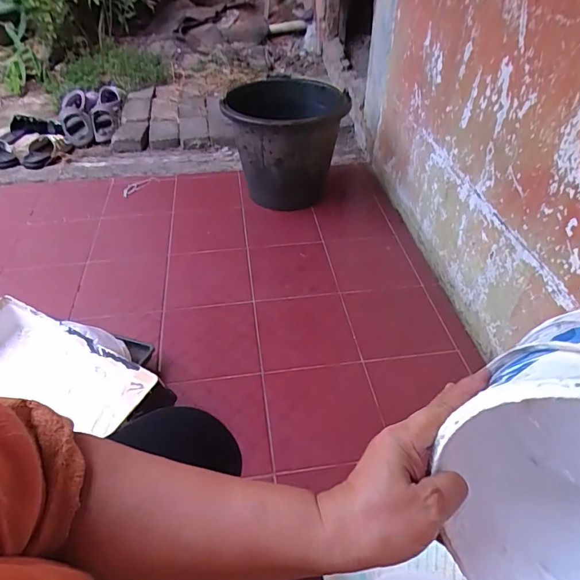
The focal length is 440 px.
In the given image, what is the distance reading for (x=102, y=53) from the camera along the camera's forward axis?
1.68 meters

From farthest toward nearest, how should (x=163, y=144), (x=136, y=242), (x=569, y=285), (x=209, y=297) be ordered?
(x=163, y=144), (x=136, y=242), (x=209, y=297), (x=569, y=285)

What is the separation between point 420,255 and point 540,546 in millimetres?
841

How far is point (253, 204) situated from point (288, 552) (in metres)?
1.10

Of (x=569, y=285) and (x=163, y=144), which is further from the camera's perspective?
(x=163, y=144)

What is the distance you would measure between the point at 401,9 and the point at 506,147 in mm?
624

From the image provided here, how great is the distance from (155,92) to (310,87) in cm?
71.4

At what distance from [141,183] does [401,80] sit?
0.81m

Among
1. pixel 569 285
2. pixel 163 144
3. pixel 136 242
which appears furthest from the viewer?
pixel 163 144

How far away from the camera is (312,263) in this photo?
1.11m

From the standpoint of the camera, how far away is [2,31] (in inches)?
67.55

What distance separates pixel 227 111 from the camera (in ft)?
3.73

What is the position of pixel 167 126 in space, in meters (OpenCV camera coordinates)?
(-0.418, -0.562, 1.507)

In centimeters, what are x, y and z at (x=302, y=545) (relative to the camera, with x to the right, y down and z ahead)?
(0.8, 15.4, 26.5)

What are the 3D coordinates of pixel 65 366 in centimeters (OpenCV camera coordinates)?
(-38.4, 13.0, 75.1)

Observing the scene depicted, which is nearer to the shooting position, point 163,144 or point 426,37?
point 426,37

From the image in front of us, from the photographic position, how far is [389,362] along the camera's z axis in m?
0.88

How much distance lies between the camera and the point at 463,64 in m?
0.87

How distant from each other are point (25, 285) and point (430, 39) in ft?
3.63

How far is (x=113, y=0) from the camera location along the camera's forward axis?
1.63 meters

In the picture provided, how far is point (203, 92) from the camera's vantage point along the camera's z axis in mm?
1654

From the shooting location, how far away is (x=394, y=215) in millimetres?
1231

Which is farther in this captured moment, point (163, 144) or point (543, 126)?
point (163, 144)
